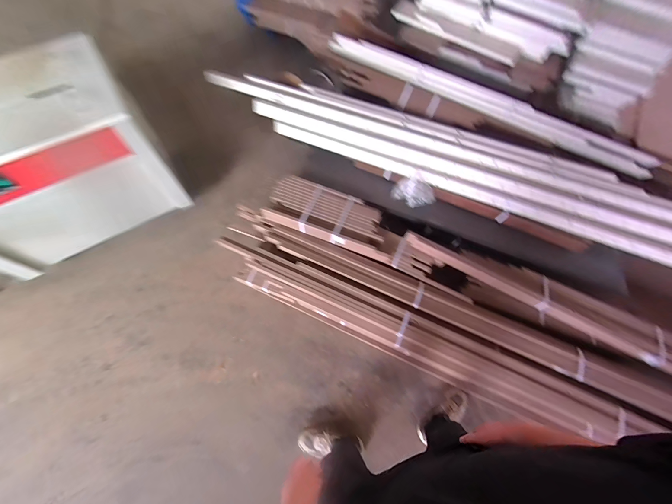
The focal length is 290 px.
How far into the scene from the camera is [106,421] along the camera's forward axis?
1.349 m

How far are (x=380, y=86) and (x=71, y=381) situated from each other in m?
2.220

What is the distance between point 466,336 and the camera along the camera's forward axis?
1.280 meters

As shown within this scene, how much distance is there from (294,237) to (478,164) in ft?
3.283

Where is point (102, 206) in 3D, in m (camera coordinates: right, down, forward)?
(-1.197, -0.234, 1.477)

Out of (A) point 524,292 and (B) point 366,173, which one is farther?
(B) point 366,173

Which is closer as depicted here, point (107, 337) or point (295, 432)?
point (295, 432)

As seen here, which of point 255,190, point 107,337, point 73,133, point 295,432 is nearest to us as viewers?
point 73,133

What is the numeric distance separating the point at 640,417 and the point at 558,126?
52.61 inches

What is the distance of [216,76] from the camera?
151.8 cm

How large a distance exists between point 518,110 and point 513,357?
4.090ft

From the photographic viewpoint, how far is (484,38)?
178.6 cm

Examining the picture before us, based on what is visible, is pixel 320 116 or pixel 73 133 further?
pixel 320 116

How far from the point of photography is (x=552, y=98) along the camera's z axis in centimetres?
191.9

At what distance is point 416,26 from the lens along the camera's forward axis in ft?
6.106

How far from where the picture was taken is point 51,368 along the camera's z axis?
143.2 cm

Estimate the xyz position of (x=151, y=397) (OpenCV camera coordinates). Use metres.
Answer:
(-0.882, 0.698, 1.376)

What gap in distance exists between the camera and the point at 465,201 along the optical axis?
1.481 m

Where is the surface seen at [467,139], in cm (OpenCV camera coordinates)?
(66.1, -56.5, 145.0)

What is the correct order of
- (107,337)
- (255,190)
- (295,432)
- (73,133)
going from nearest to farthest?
(73,133)
(295,432)
(107,337)
(255,190)

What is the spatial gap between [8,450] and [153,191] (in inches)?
52.44

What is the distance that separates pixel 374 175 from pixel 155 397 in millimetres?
1561

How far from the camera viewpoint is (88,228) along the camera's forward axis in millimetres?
1514
